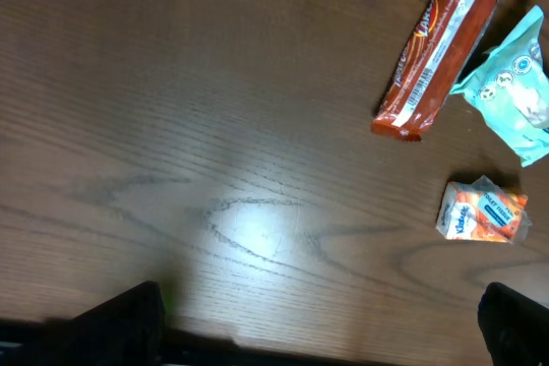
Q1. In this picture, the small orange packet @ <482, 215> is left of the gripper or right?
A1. right

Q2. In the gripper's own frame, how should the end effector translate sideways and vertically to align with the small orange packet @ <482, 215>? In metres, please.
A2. right 0.155 metres / down 0.093 metres

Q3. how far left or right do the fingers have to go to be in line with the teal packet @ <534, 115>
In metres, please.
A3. right 0.176 metres

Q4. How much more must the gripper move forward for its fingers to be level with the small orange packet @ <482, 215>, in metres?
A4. 0.198 metres

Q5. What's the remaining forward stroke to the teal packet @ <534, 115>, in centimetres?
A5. 19.6 centimetres

